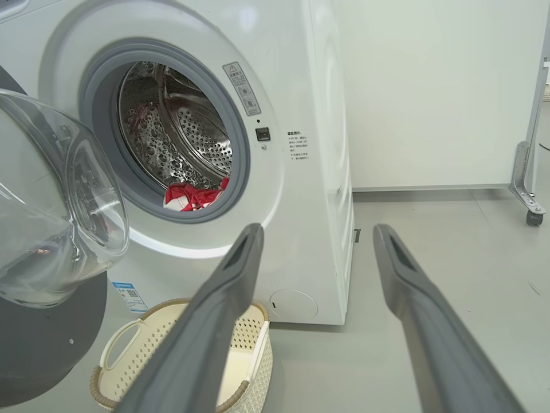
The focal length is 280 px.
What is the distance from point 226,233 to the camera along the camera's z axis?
0.575 m

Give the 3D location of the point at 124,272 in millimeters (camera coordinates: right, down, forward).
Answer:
(-357, 158, 697)

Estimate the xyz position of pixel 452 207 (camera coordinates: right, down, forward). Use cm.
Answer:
(66.0, 0.1, 97.4)

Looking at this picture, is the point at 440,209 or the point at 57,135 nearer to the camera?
the point at 57,135

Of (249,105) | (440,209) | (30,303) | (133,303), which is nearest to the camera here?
(30,303)

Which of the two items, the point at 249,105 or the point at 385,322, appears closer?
the point at 249,105

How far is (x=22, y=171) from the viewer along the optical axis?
32.3 centimetres

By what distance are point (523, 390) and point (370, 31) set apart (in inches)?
36.50

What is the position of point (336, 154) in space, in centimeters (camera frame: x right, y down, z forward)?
(12.3, -10.6, 55.9)

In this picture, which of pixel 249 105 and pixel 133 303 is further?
pixel 133 303

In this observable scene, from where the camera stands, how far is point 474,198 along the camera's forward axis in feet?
3.281

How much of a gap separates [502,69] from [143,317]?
3.677 feet

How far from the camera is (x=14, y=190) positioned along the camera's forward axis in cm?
31.0

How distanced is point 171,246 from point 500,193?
1.161m

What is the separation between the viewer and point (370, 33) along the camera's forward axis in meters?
0.804

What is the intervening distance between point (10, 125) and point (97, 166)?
0.359 feet

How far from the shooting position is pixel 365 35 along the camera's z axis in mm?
811

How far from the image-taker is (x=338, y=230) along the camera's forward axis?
545 mm

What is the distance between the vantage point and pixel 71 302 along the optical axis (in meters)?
0.389

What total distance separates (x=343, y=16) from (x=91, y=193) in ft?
2.600

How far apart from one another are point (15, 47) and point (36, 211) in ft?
1.233

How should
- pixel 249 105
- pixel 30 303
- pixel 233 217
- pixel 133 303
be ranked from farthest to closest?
pixel 133 303 → pixel 233 217 → pixel 249 105 → pixel 30 303

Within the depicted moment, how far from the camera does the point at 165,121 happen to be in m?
0.761
